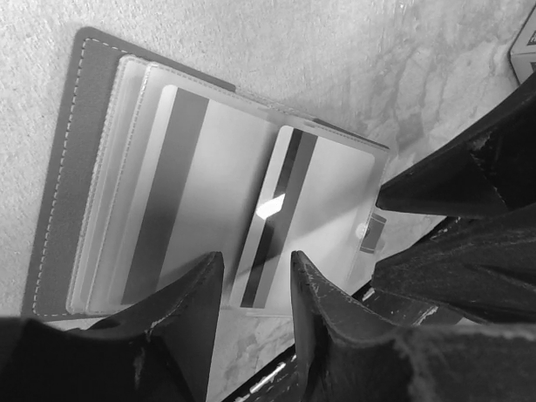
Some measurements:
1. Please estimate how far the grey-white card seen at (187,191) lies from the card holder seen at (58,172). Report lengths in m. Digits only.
0.044
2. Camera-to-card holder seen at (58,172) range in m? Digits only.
0.116
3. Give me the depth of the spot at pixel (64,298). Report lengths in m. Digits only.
0.130
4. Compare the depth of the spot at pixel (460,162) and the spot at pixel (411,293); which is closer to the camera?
spot at pixel (411,293)
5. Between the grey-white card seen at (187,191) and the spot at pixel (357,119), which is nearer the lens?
grey-white card seen at (187,191)
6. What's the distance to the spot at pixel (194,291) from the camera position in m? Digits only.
0.096
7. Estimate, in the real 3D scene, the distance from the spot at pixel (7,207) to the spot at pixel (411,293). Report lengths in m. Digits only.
0.147
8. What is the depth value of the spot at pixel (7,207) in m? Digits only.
0.114
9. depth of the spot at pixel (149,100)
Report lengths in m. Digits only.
0.119
